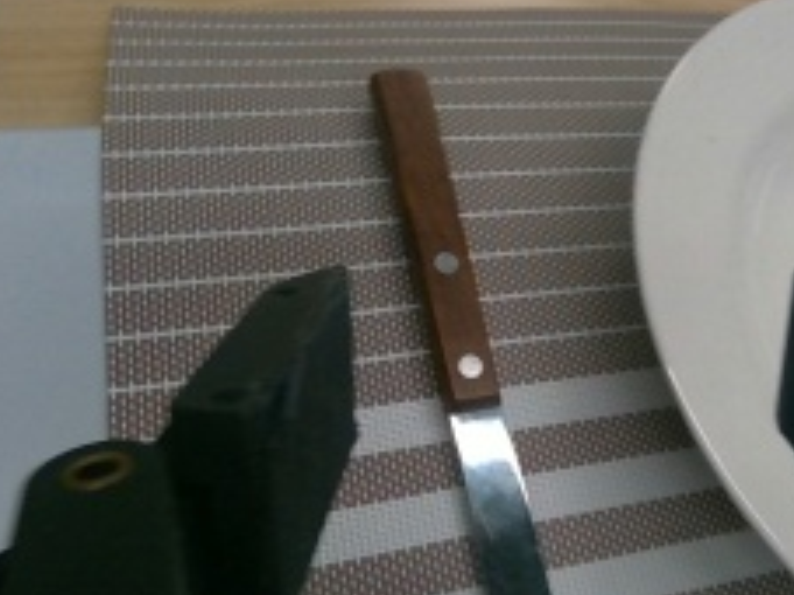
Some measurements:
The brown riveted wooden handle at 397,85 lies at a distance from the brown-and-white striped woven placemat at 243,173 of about 4.8cm.
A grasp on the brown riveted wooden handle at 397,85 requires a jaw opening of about 1.4cm.
